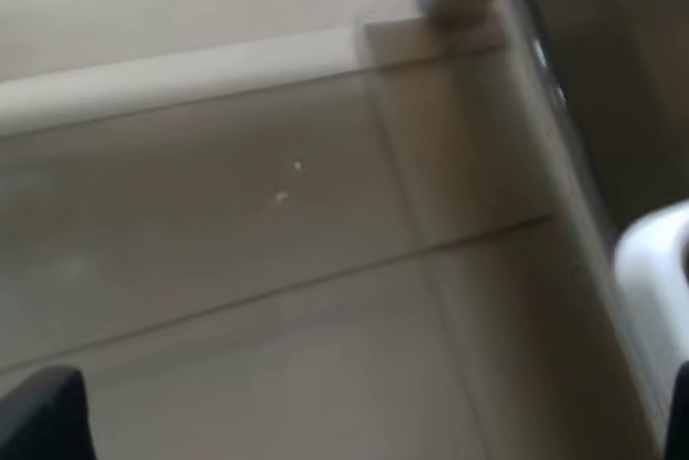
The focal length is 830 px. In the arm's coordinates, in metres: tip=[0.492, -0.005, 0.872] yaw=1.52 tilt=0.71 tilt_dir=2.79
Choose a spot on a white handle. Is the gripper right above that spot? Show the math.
White handle: at (661, 268)
Where the gripper would land: (235, 398)
Error right in the image ≈ 0.057 m
Error up in the image ≈ 0.020 m
Image right, in the arm's axes = (cos(yaw), sin(yaw)) = (cos(1.52), sin(1.52)) = (0.051, 0.999)
Image up, in the arm's axes = (-sin(yaw), cos(yaw)) = (-0.999, 0.051)
Move = error right · image right + error up · image up = 0.057 · (0.051, 0.999) + 0.020 · (-0.999, 0.051) = (-0.017, 0.058) m
Goal = tip + move = (0.492, -0.005) + (-0.017, 0.058) = (0.475, 0.053) m
Length of the move = √((-0.017)² + 0.058²) = 0.060 m
Lined up (within 0.02 m)? 0.060 ≥ 0.02, so no
